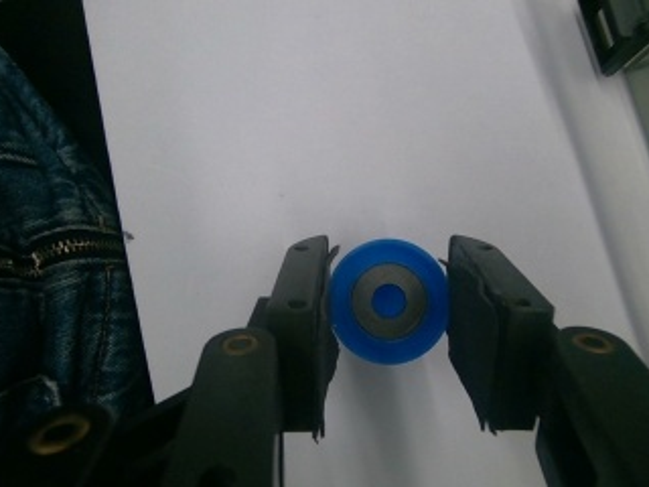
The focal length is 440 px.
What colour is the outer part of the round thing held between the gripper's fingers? Bright blue
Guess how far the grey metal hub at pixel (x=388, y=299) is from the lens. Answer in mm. It's about 88 millimetres away.
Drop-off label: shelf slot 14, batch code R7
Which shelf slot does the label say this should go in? Slot 14
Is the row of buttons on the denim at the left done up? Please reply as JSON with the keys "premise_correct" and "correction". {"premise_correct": false, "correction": "The denim at the left shows a zip, not a row of buttons."}
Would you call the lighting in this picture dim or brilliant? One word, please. Dim
